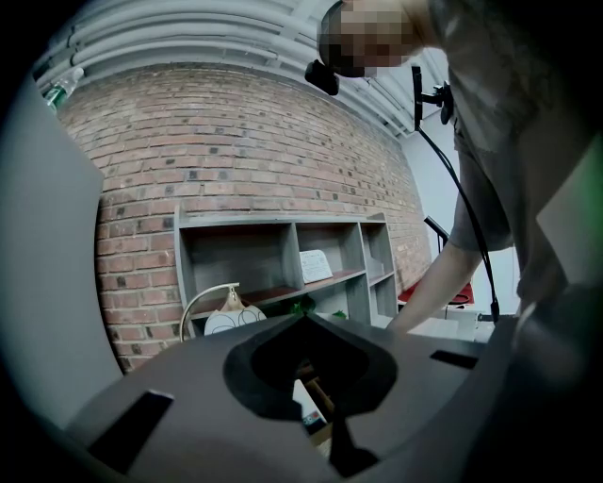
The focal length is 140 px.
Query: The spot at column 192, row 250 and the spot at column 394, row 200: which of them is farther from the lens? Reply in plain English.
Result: The spot at column 394, row 200 is further away.
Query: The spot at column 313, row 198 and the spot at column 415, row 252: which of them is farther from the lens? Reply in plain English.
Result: The spot at column 415, row 252 is further away.
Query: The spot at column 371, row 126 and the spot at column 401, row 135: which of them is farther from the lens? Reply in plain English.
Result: The spot at column 401, row 135 is further away.
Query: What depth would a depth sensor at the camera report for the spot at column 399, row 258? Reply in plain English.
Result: It's about 101.6 cm away.
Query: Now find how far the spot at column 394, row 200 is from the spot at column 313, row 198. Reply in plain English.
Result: Around 90.2 cm.
